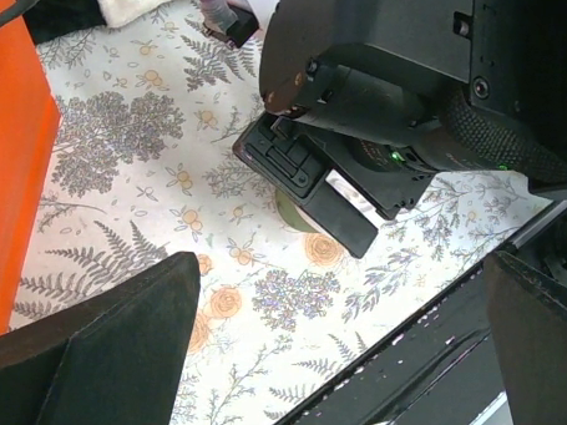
What depth would a depth sensor at the camera report for the spot at pixel column 353, row 233? Answer in a sentence.
That's 31.2 cm.
Distance of the spot at pixel column 289, row 138 from the lens? Tell me briefly.
About 28.5 cm.
depth from camera for the spot at pixel column 35, row 395
Tell me briefly.
7.7 cm, roughly.
Which has the lower depth value, the spot at pixel column 441, row 155 or the spot at pixel column 393, row 115? Tell me briefly.
The spot at pixel column 393, row 115.
Depth-wise, the spot at pixel column 510, row 109 or the spot at pixel column 115, row 406: which comes first? Answer in a sentence.
It looks like the spot at pixel column 115, row 406 is nearer.
